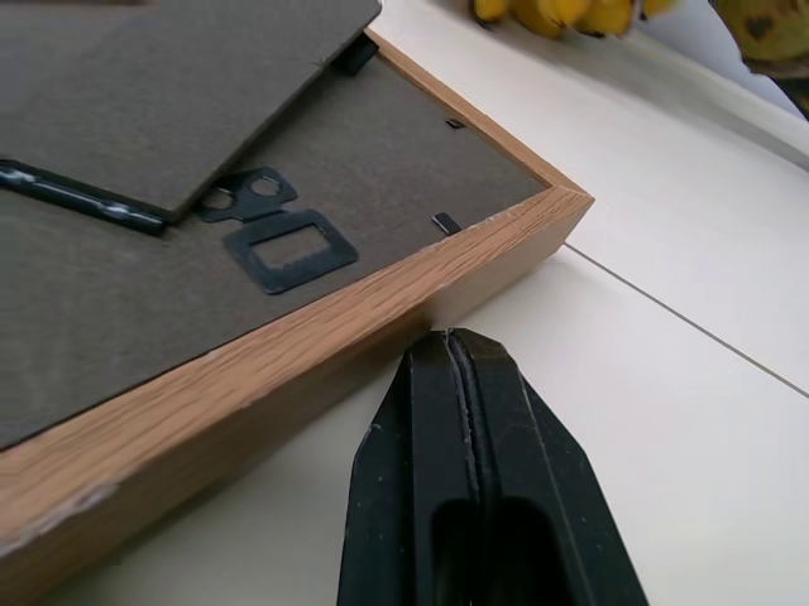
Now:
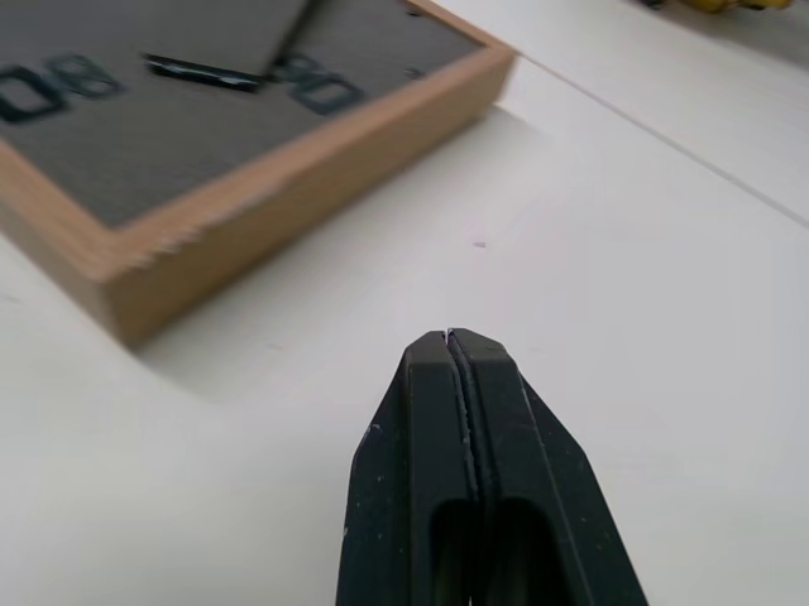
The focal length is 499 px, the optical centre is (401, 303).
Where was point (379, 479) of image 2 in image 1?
on the gripper
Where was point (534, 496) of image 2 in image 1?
on the gripper
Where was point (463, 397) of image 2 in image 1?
on the gripper
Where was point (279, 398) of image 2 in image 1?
out of view
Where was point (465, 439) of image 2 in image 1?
on the gripper
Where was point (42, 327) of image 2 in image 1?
out of view
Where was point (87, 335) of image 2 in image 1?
out of view
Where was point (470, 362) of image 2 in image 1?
on the gripper
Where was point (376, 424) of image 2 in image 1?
on the gripper
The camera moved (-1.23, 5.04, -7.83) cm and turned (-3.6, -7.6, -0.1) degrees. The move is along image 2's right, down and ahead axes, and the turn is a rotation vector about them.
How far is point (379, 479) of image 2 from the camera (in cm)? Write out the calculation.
Match in image 1: it moves with the camera, so can't triangulate
Depth by eye ~ 6.1 cm
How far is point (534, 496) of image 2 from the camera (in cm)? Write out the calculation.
Match in image 1: it moves with the camera, so can't triangulate
Depth by eye ~ 5.7 cm
